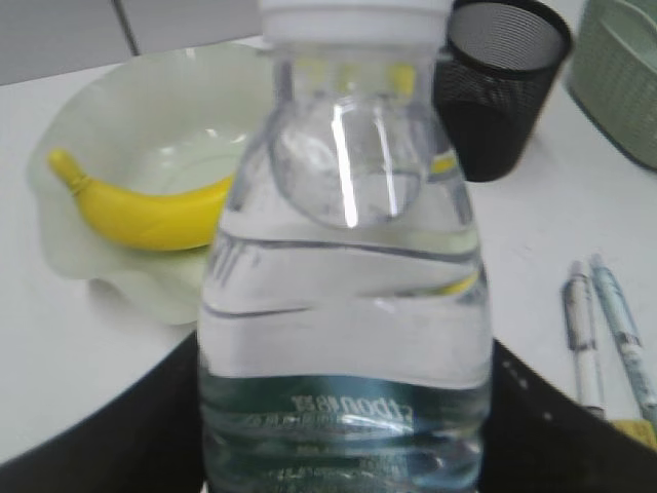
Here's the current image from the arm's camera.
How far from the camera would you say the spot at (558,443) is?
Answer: That's 73 mm.
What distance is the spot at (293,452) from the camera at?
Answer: About 85 mm.
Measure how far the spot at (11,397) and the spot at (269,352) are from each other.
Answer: They're about 258 mm apart.
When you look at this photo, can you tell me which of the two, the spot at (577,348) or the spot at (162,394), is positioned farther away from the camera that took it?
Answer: That would be the spot at (577,348).
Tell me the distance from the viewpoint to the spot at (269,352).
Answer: 87 mm.
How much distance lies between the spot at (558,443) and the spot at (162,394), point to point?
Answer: ~63 mm
